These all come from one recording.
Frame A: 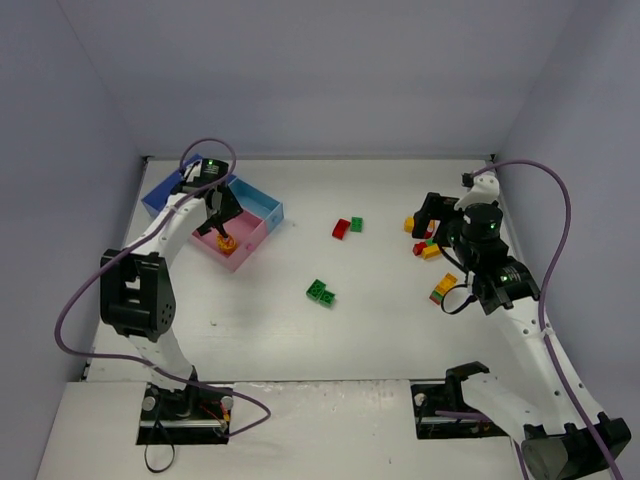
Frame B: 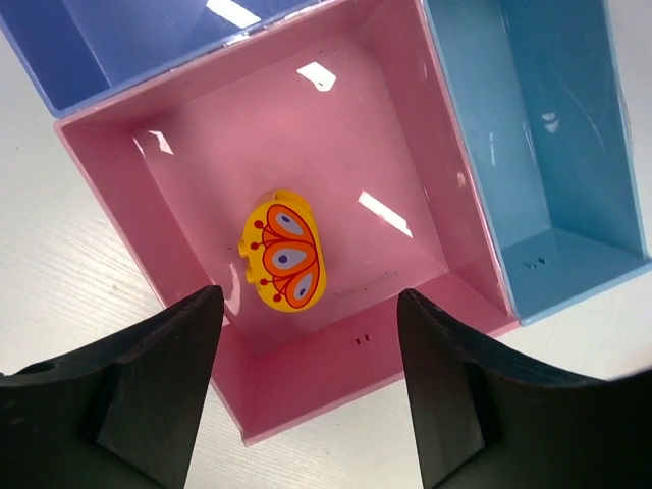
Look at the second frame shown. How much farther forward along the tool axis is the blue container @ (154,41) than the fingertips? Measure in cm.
13.2
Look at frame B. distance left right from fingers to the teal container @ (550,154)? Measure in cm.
right: 13.9
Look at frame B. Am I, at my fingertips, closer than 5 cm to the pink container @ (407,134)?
No.
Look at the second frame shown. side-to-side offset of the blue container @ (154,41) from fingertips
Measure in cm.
left: 8.3
